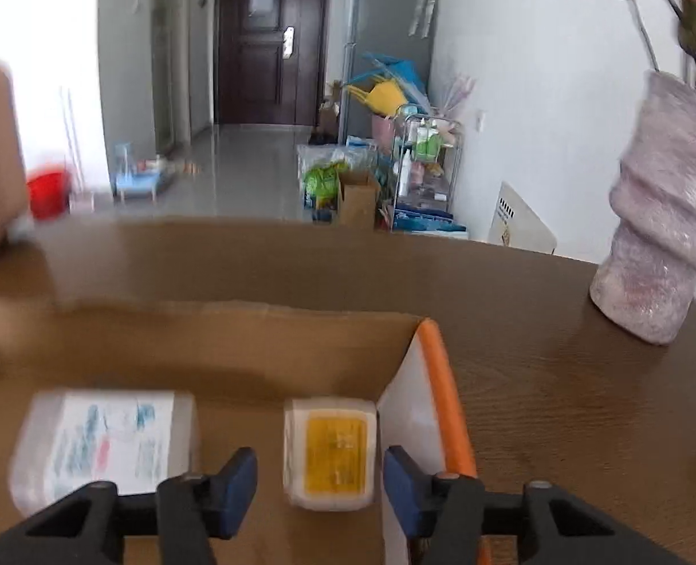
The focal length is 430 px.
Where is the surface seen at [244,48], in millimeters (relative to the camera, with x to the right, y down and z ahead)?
(-1032, -2542, 3966)

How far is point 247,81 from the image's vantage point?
415.1cm

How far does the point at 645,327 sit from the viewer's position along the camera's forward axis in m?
0.333

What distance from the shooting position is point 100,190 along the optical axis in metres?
2.473

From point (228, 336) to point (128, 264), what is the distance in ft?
0.698

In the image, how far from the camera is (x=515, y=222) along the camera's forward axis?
117.0cm

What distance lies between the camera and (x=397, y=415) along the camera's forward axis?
0.177 metres

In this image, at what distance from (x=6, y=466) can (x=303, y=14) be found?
184.89 inches

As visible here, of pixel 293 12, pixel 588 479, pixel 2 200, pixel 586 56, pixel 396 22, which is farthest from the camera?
pixel 293 12

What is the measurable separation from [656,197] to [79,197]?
3.060m

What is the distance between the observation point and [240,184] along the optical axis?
9.483 ft

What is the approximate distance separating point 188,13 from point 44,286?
4029 millimetres

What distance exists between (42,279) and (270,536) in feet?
1.084

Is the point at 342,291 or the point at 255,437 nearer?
the point at 255,437

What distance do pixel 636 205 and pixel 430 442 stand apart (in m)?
0.313

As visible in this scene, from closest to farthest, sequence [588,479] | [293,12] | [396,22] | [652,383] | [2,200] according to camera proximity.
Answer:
[588,479], [652,383], [2,200], [396,22], [293,12]

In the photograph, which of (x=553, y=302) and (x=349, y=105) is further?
(x=349, y=105)

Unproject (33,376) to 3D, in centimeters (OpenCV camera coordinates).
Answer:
(-20.5, 5.2, 21.8)

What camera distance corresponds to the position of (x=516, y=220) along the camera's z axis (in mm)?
1165

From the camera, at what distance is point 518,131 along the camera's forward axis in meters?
1.220

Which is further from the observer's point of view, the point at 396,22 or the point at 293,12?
the point at 293,12

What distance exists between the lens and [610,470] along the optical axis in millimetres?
212

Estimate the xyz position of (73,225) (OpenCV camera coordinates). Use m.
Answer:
(-0.324, -0.083, 0.432)
